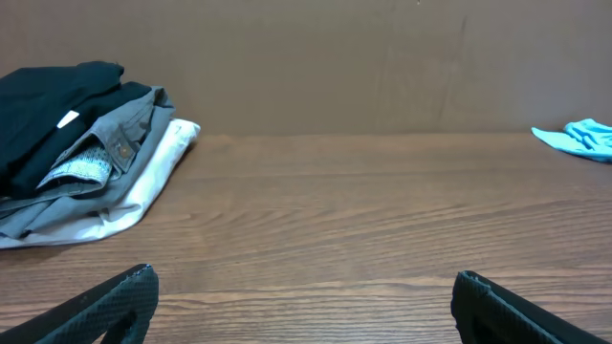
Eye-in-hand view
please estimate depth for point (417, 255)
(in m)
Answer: About 0.345 m from the camera.
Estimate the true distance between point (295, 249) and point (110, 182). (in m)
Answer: Somewhere around 0.220 m.
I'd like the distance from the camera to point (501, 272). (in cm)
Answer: The camera is 32.6 cm from point (501, 272).
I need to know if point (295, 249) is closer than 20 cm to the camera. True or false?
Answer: false
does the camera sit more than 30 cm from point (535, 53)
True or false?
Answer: true
